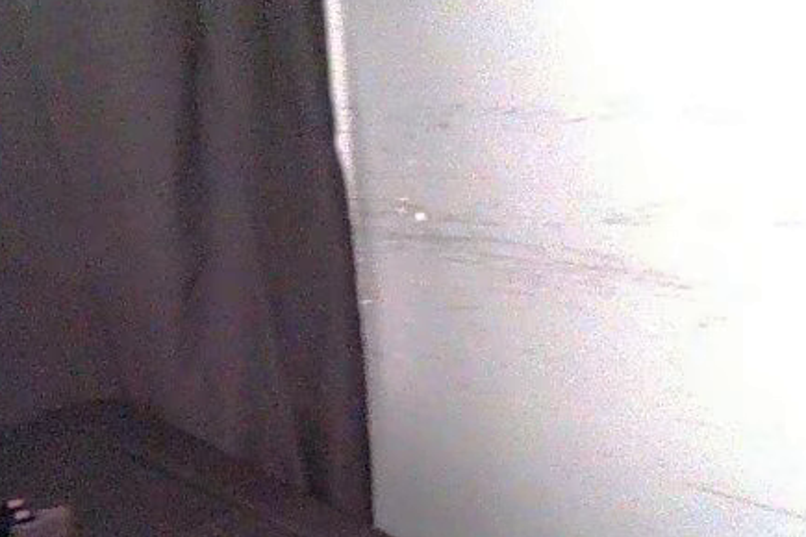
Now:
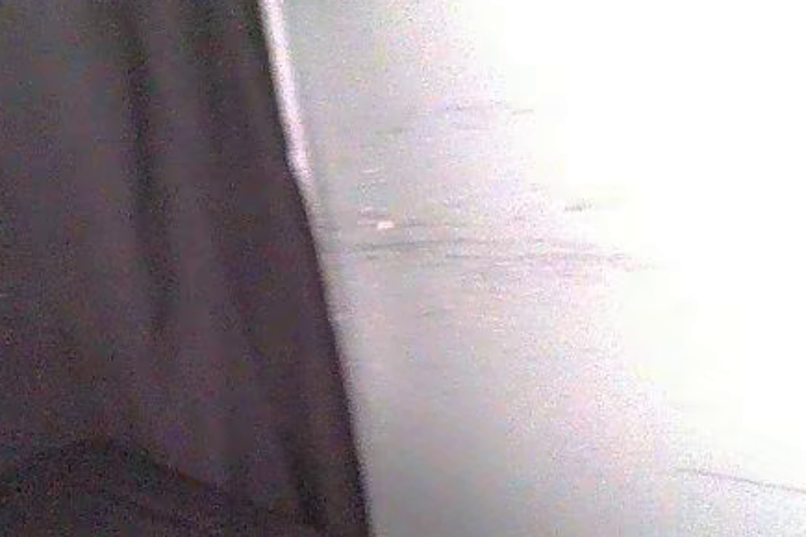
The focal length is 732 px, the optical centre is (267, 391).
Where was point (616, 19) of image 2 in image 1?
[676, 39]
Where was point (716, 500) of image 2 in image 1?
[714, 517]
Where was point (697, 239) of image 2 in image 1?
[729, 264]
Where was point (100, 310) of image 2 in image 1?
[135, 272]
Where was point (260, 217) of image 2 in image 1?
[299, 196]
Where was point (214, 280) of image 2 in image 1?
[247, 253]
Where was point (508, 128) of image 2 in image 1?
[556, 135]
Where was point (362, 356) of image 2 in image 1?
[384, 342]
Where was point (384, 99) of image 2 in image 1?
[435, 92]
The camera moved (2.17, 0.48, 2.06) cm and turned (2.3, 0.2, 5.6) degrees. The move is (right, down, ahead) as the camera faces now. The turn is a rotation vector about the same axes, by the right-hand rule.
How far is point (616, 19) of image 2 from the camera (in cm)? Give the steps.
Same point in image 1: (676, 39)
Lens distortion: small
With the camera's turn undone = (676, 39) rotated by (-2.3, -0.2, -5.6) degrees = (631, 38)
Parallax in y = 38 − 19 = 19 px
Pixels from centre = 38 − 391 = -353 px
Depth = (focal length × move down − pixels from centre × move ahead) ÷ parallax = (732 × 0.48 − (-353) × 2.06) ÷ 19 = (351.36 − (-727.18)) ÷ 19 = 1078.54 ÷ 19 = 56.8 cm
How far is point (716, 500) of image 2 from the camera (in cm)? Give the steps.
Same point in image 1: (714, 517)
Lens distortion: small
With the camera's turn undone = (714, 517) rotated by (-2.3, -0.2, -5.6) degrees = (725, 503)
Parallax in x = 725 − 716 = 9 px, too small to triangulate
Depth ≈ 65.9 cm
